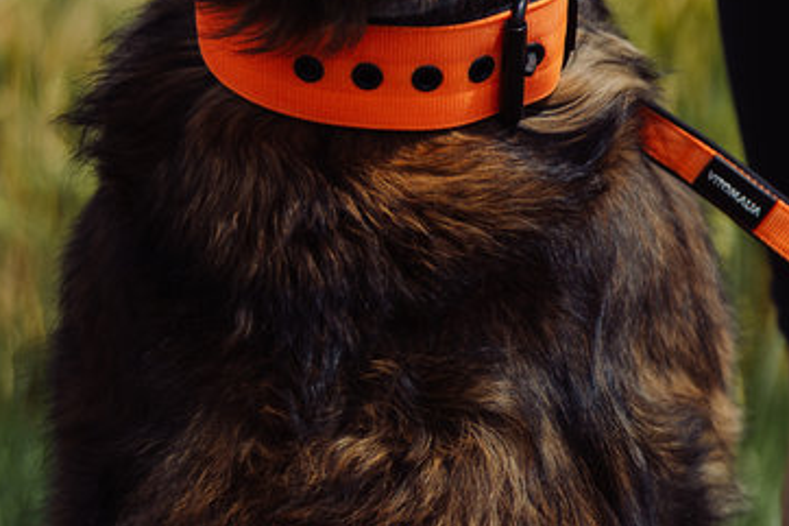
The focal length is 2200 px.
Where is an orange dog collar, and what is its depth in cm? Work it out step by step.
Pixel: (410, 64)
Endpoints: (223, 81), (572, 51)
Size in pixels = √((572 − 223)² + (81 − 51)²) = 350 px
True size ≈ 14.5 cm
Depth = focal length × true size / size in pixels = 2200 × 14.5 / 350 = 91.1 cm
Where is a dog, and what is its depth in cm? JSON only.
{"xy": [317, 287], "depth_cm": 88.2}
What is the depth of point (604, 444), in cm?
90.1
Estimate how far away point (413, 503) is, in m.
0.863
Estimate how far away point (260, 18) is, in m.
0.907
